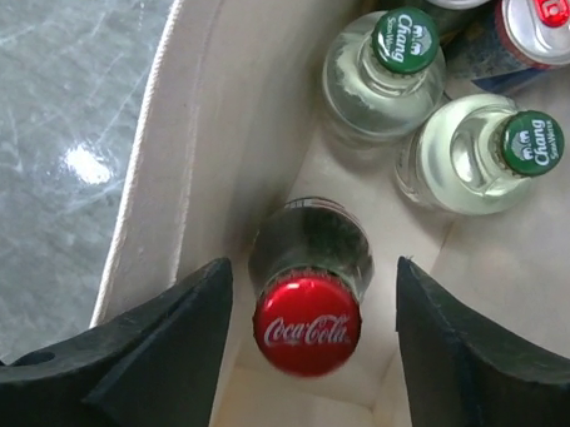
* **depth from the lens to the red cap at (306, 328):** 121 mm
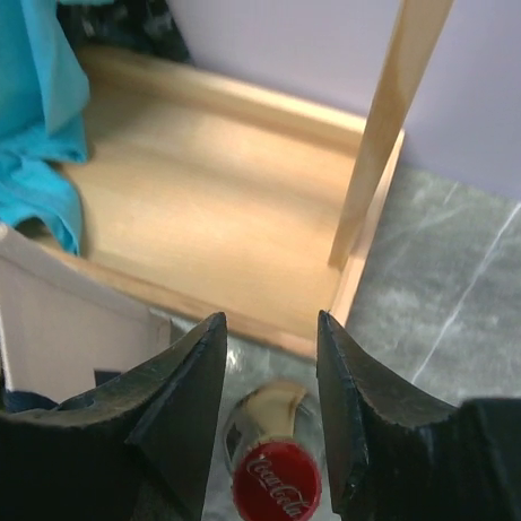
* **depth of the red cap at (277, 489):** 126 mm
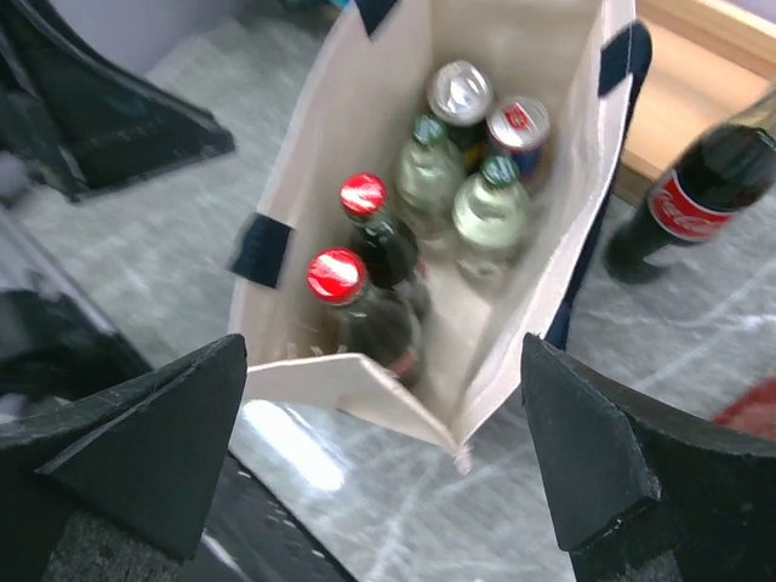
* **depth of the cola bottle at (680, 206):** 346 mm
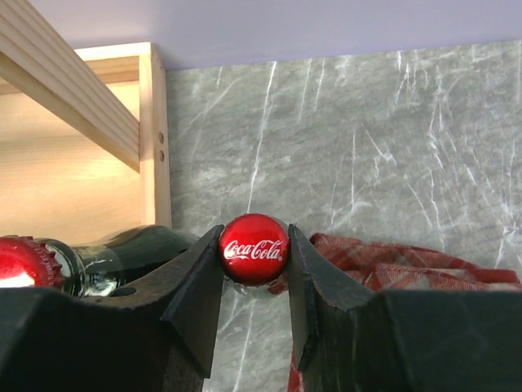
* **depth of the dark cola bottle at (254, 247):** 121 mm
